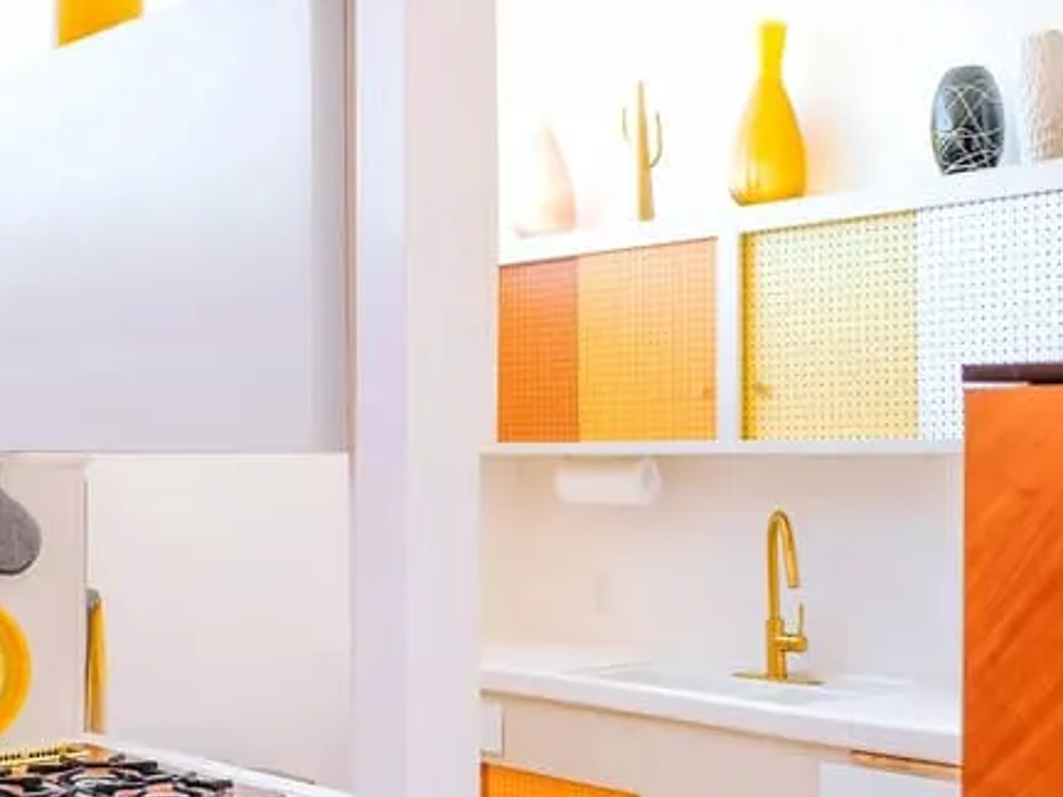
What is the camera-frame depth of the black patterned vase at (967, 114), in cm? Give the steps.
Edges: (966, 65), (966, 174)
True size across the line of sight ≈ 20.6 cm
Size in the image = 174 − 65 = 109 px
Focal length ≈ 1720 px
Distance from the camera = focal length × true size ÷ size in the image = 1720 × 20.6 ÷ 109 = 325.1 cm
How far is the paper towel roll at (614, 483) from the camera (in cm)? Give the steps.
Edges: (554, 483), (661, 483)
True size across the line of sight ≈ 25.3 cm
Size in the image = 661 − 554 = 107 px
Distance from the camera = focal length × true size ÷ size in the image = 1720 × 25.3 ÷ 107 = 406.7 cm
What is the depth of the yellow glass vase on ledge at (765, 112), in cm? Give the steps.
Edges: (769, 20), (769, 203)
True size across the line of sight ≈ 38.8 cm
Size in the image = 203 − 20 = 183 px
Distance from the camera = focal length × true size ÷ size in the image = 1720 × 38.8 ÷ 183 = 364.7 cm
